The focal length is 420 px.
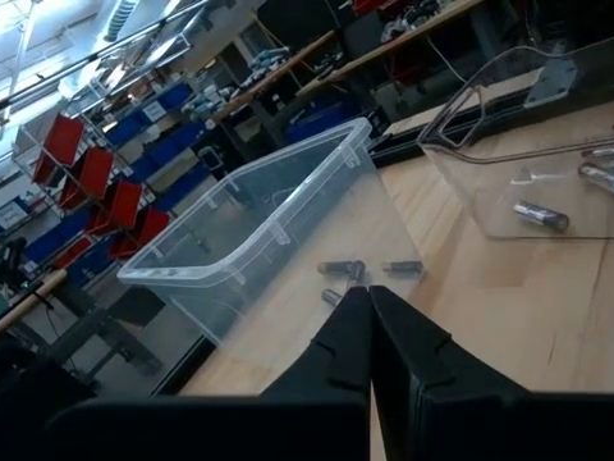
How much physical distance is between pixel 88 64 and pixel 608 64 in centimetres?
571.0

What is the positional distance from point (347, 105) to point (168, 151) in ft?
6.230

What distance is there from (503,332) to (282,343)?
0.159m

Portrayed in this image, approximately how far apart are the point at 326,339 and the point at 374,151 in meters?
0.657

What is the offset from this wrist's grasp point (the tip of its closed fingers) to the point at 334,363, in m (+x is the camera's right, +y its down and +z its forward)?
(-0.010, 0.001, -0.044)

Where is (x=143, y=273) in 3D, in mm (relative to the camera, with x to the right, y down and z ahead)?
(-141, 37, 363)

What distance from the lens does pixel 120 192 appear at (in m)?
3.271

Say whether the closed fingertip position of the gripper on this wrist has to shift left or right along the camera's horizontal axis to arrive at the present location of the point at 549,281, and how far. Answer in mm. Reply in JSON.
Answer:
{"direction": "right", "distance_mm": 160}

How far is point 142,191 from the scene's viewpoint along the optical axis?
337.3 cm

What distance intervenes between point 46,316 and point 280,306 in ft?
8.041

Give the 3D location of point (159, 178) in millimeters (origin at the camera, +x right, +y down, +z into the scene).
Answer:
(-1419, -496, 4043)

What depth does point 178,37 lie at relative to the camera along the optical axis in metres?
5.172

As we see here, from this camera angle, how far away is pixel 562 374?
231 mm

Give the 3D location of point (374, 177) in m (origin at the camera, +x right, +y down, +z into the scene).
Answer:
(0.054, -0.042, 0.330)

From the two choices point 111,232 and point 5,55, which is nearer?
point 111,232

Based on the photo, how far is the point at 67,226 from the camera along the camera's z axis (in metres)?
3.658

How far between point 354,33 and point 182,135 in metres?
2.083

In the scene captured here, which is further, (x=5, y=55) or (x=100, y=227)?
(x=5, y=55)

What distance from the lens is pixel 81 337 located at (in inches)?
85.90

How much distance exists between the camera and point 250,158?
11.992 ft

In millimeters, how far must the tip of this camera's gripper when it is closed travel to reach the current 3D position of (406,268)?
268

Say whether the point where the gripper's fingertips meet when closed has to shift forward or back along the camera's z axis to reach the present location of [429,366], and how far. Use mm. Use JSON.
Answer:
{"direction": "back", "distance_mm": 45}

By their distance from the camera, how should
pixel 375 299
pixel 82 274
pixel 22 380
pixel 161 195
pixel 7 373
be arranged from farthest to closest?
pixel 161 195 > pixel 82 274 > pixel 7 373 > pixel 22 380 > pixel 375 299

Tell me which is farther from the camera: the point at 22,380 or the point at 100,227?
the point at 100,227

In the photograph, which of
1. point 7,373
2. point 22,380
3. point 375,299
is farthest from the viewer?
point 7,373

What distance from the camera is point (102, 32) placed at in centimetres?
501.0

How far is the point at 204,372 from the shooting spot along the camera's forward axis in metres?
0.482
